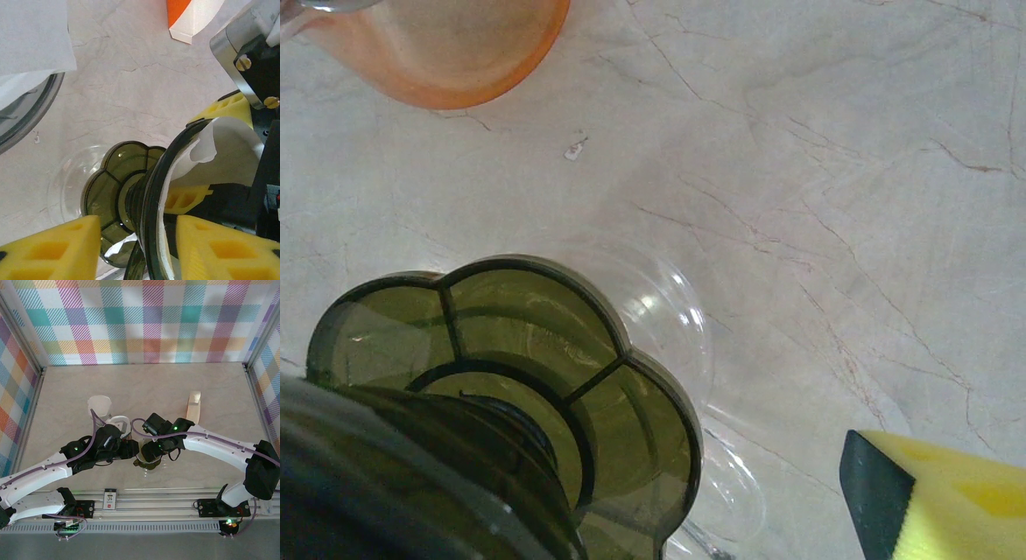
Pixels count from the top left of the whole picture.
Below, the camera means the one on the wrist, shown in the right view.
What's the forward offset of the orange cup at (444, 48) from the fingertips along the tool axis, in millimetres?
approximately 141 mm
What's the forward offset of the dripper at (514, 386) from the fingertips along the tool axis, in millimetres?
approximately 10 mm
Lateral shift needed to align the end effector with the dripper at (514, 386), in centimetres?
3.0 cm to the left
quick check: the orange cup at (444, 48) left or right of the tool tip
left
